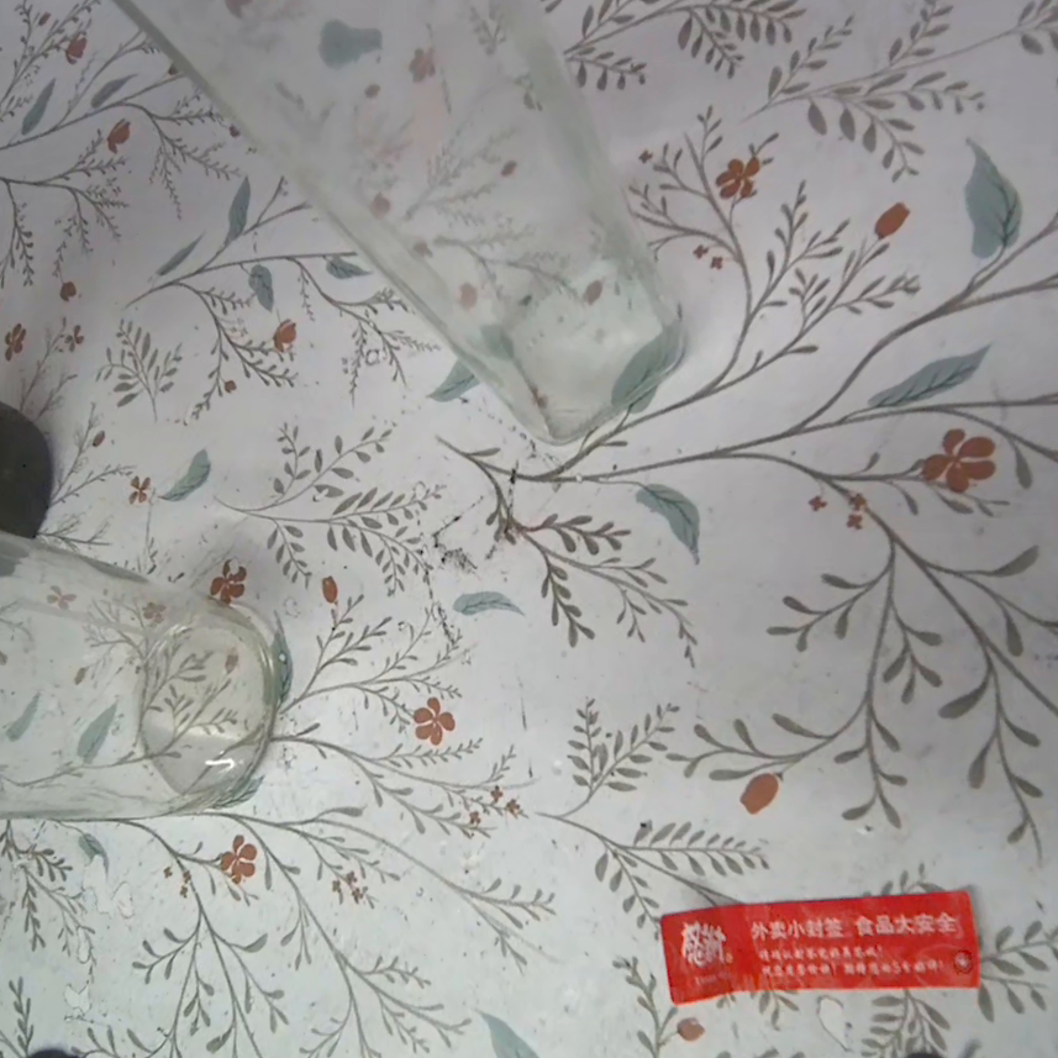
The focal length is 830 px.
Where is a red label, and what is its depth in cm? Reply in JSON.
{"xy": [821, 948], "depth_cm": 21.2}
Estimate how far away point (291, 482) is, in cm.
31.8
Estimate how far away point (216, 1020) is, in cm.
29.0
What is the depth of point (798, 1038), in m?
0.211
